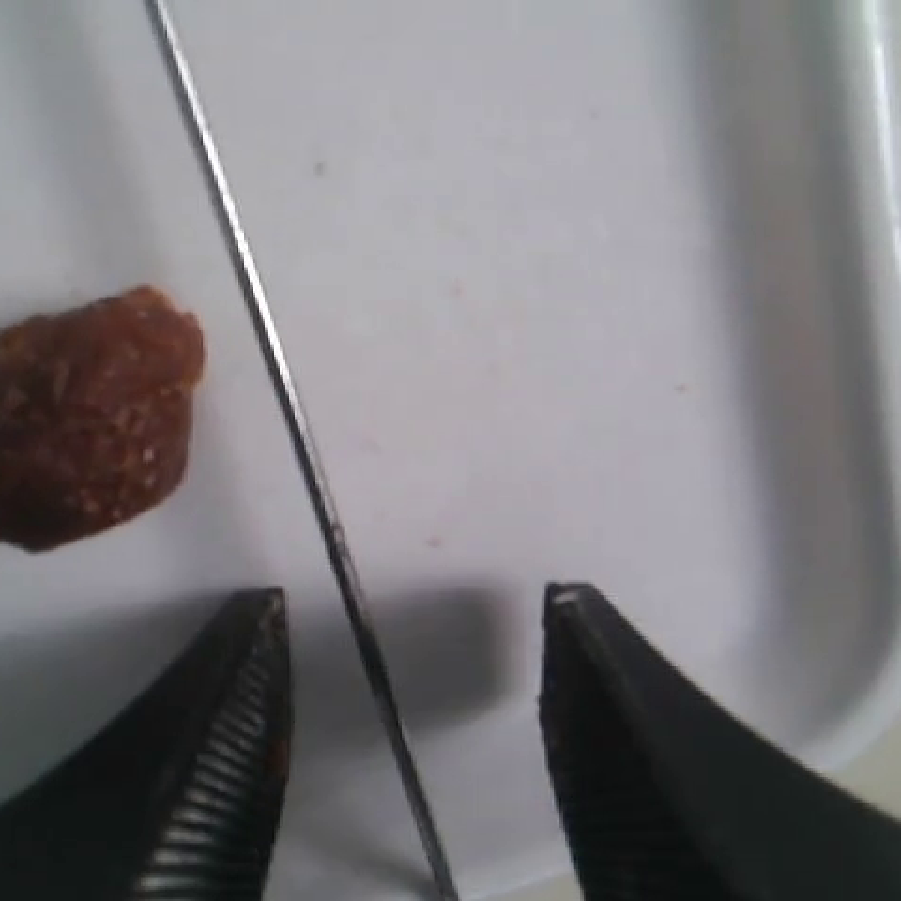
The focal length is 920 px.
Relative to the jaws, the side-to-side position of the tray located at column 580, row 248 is 2.0 cm to the right.
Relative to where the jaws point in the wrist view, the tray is 5.1 cm up.
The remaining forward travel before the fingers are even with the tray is 1.2 cm.
